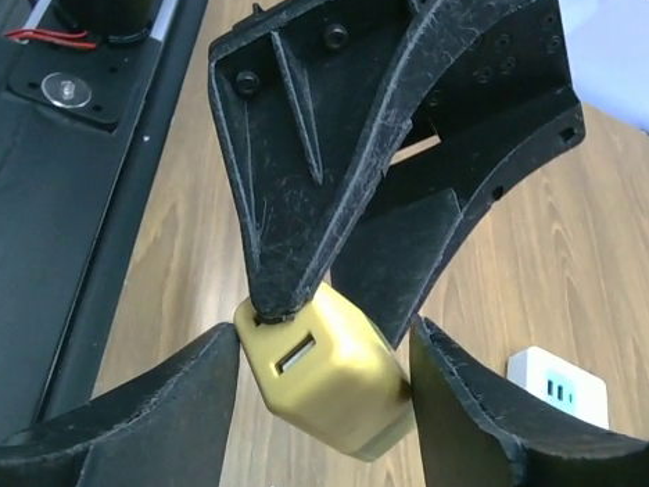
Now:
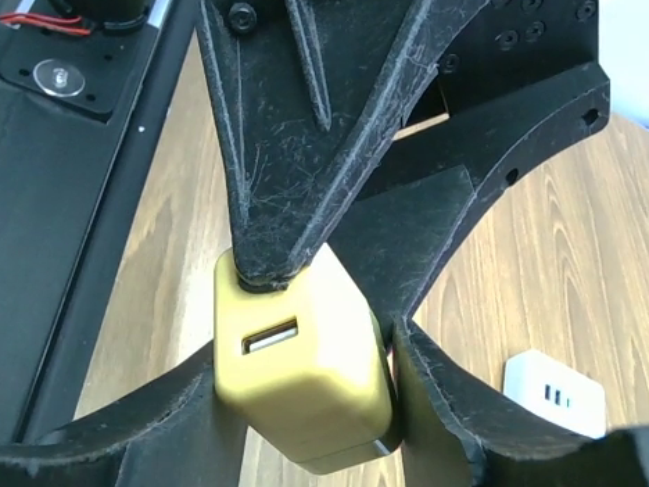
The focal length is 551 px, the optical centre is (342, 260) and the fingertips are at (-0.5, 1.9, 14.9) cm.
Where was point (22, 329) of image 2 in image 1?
[35, 332]
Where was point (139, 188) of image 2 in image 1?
[145, 194]
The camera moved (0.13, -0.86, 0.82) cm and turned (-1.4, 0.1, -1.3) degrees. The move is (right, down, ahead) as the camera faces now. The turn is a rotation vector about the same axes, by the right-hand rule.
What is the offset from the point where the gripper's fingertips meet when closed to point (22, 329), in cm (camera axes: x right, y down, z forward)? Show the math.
Same point in image 1: (35, 332)
Lens distortion: small
With the camera's turn undone = (35, 332) rotated by (1.4, -0.1, 1.3) degrees = (33, 311)
Disparity in y = 311 - 329 = -18 px
Pixels from centre = 311 - 260 = 51 px
Depth = (focal length * move down - pixels from centre * move ahead) / disparity = (551 * (-0.86) - 51 * 0.82) / (-18) = (-473.86 - 41.82) / (-18) = -515.68 / (-18) = 28.6 cm
Right of the camera ≈ -16.8 cm
Down from the camera ≈ 3.7 cm
From the fingertips = (right, down, depth) - fingertips = (-16.8, 3.7, 28.6) - (-0.5, 1.9, 14.9) = (-16.3, 1.8, 13.7) cm
Between the fingers? no
